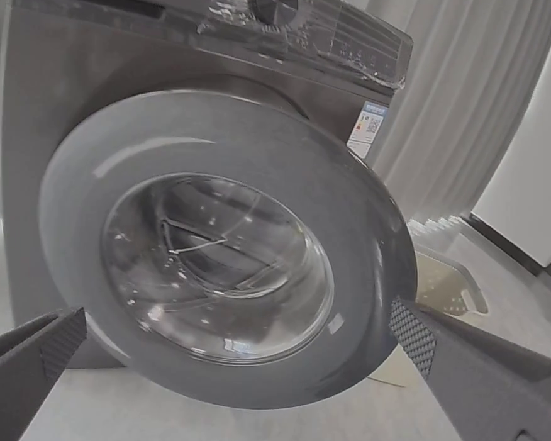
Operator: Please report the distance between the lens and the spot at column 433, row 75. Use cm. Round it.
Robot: 122 cm.
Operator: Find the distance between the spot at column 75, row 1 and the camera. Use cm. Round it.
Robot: 24 cm.
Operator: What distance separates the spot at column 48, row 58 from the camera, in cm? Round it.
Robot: 27 cm.
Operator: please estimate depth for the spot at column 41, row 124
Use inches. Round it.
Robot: 12 in.
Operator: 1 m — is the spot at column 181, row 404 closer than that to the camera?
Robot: Yes.
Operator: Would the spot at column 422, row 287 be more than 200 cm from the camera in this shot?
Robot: No.
